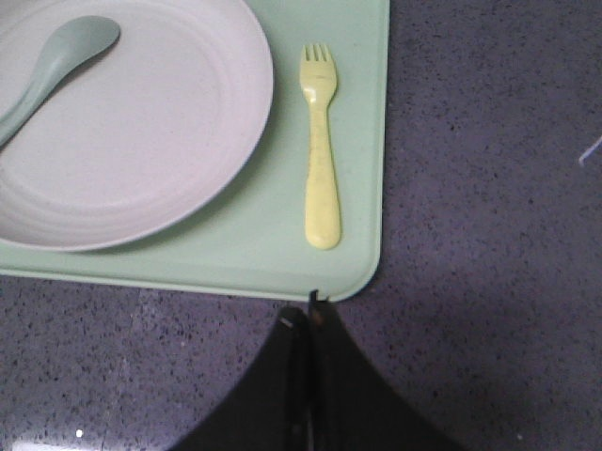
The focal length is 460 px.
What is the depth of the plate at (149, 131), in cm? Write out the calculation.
Real size ≈ 16.5 cm
Edges: (25, 125), (263, 125)
Apparent size = 263 - 25 = 238 px
Distance from the camera = focal length · real size / apparent size = 460 · 16.5 / 238 = 31.9 cm
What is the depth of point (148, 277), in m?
0.28
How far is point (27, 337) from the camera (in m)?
0.27
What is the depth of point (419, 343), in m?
0.27
